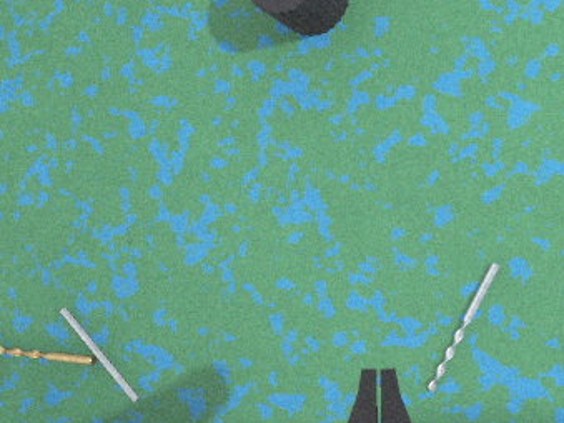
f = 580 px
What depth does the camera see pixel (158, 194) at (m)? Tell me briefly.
Somewhere near 0.274 metres.

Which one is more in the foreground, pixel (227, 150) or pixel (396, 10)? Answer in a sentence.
Pixel (396, 10) is nearer the lens.

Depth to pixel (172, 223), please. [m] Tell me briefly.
0.271 metres or so.

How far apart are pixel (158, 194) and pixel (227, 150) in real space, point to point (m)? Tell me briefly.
0.039 metres

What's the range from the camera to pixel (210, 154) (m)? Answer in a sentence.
It's roughly 0.262 metres from the lens.

